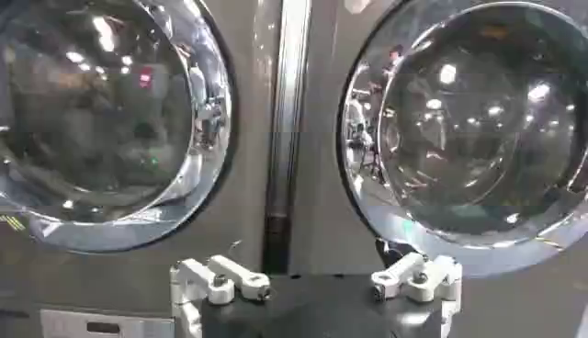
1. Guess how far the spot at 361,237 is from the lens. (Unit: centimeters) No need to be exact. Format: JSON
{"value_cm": 64}
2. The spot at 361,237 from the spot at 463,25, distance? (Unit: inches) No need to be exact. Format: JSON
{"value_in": 17}
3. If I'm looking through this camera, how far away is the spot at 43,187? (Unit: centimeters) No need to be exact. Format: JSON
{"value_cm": 60}
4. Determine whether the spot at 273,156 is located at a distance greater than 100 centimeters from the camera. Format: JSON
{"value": false}
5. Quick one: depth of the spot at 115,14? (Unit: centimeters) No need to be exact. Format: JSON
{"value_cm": 55}
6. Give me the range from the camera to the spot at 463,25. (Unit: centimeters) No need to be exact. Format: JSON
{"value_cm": 51}
